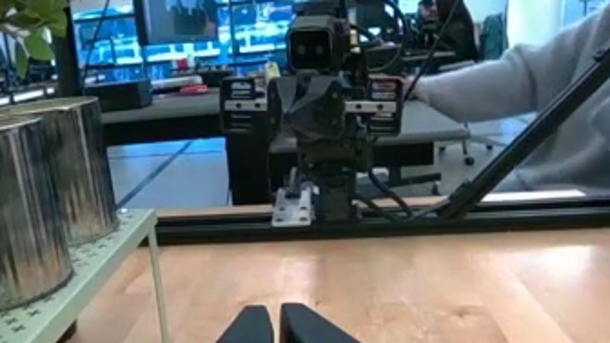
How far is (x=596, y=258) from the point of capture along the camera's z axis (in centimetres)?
66.1

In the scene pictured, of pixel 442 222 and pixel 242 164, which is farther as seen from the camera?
pixel 242 164

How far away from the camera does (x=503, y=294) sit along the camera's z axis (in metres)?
0.58

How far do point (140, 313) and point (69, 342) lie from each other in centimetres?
7.9

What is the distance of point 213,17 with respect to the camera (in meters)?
1.43

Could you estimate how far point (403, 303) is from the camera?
22.43 inches

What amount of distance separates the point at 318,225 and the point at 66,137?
1.499 ft

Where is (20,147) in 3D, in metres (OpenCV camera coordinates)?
(-0.138, -0.012, 0.270)

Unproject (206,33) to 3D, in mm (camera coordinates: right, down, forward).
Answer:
(-230, -315, 1359)

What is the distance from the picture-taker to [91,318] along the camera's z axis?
55.9cm

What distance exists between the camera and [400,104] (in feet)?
1.96

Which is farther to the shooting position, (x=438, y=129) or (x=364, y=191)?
(x=438, y=129)

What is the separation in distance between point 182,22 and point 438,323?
33.74 inches

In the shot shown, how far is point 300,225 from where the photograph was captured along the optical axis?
0.76 meters

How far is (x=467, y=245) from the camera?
2.340 feet

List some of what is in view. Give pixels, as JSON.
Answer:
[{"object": "person", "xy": [572, 53]}]

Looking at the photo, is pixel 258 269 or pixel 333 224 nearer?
pixel 258 269

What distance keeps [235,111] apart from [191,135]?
0.49 meters
